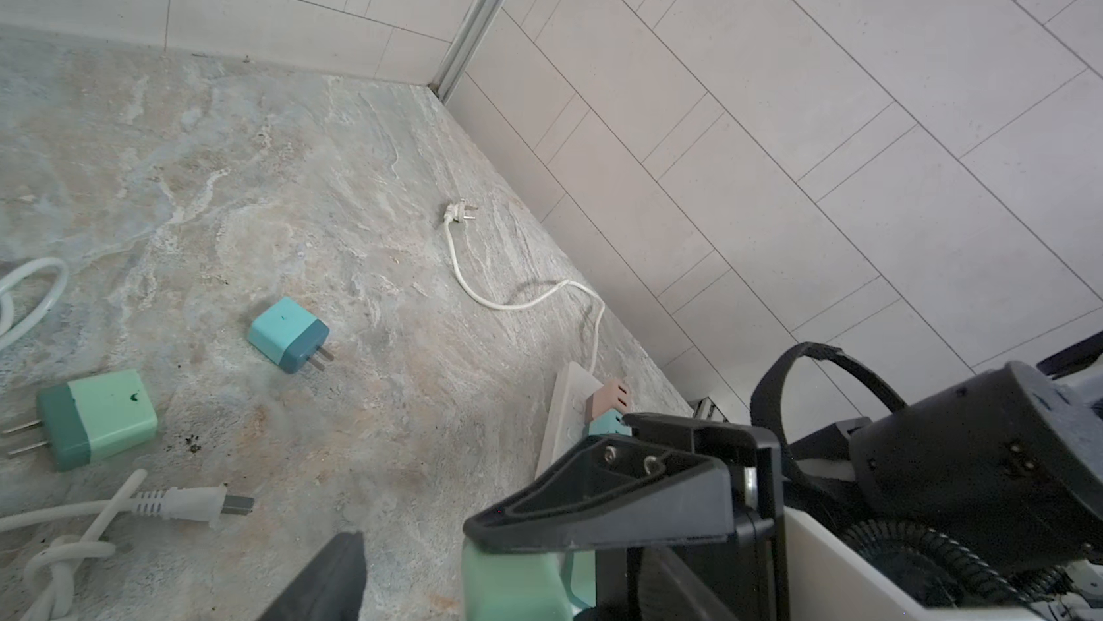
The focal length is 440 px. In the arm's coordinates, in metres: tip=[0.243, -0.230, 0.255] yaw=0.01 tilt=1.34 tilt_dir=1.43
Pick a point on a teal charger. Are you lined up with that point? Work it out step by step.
Teal charger: at (288, 333)
Where the gripper would land if it went straight down: below the image
Offset right in the image: about -0.054 m
Offset up in the image: about 0.206 m
Image right, in the arm's axes = (cos(yaw), sin(yaw)) = (cos(0.01), sin(0.01)) = (1.000, 0.010)
Image up, in the arm's axes = (-sin(yaw), cos(yaw)) = (-0.010, 1.000)
Move = offset right * image right + offset up * image up = -0.054 * (1.000, 0.010) + 0.206 * (-0.010, 1.000) = (-0.056, 0.205) m
New position = tip + move = (0.243, -0.230) + (-0.056, 0.205) = (0.187, -0.025) m
Distance to move = sqrt((-0.056)^2 + 0.205^2) = 0.213 m
Lined up (within 0.02 m)? 0.213 >= 0.02, so no
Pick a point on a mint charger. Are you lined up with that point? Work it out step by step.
Mint charger: at (98, 417)
Where the gripper would land if it went straight down: below the image
Offset right in the image: about -0.126 m
Offset up in the image: about 0.108 m
Image right, in the arm's axes = (cos(yaw), sin(yaw)) = (cos(0.01), sin(0.01)) = (1.000, 0.010)
Image up, in the arm's axes = (-sin(yaw), cos(yaw)) = (-0.010, 1.000)
Move = offset right * image right + offset up * image up = -0.126 * (1.000, 0.010) + 0.108 * (-0.010, 1.000) = (-0.127, 0.107) m
New position = tip + move = (0.243, -0.230) + (-0.127, 0.107) = (0.116, -0.123) m
Distance to move = sqrt((-0.127)^2 + 0.107^2) = 0.166 m
Lined up (within 0.02 m)? 0.166 >= 0.02, so no
